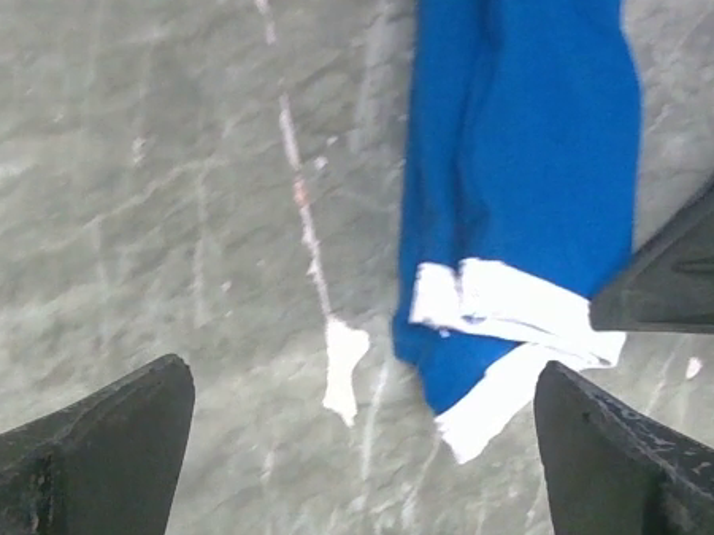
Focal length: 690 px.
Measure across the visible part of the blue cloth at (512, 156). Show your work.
Actual size ≈ 8.9 cm
Opposite edges: (406, 149), (637, 165)
Size in pixels = √((637 − 406)² + (165 − 149)²) = 232 px
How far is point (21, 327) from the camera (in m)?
0.197
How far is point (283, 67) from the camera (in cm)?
22.7
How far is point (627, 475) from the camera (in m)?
0.092
